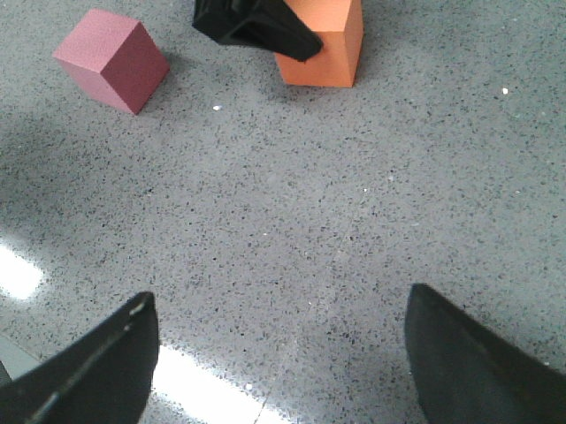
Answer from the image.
If the arm picks up objects in order from the right of the image to the left, which does it grab first, the pink-red cube located at (x=110, y=56) or the orange cube located at (x=334, y=19)? Format: JSON
Answer:
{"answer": "the orange cube"}
After a quarter turn to the left, which edge would the pink-red cube located at (x=110, y=56) be closer to, the bottom or top? Format: JSON
Answer:
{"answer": "bottom"}
